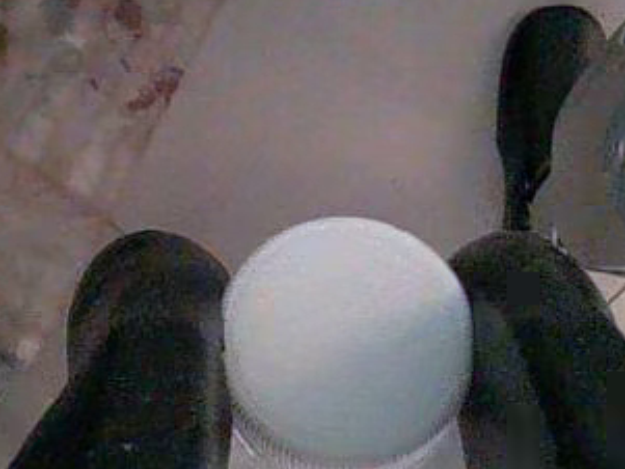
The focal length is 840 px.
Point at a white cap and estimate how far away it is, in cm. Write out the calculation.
Position in the image: (345, 312)
Endpoints: (347, 218), (347, 463)
Apparent span = 463 - 218 = 245 px
True span ≈ 2.6 cm
Distance = focal length * true span / apparent span = 840 * 2.6 / 245 = 8.9 cm
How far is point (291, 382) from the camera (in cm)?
8.2
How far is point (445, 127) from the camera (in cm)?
59.8
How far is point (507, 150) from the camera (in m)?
0.574
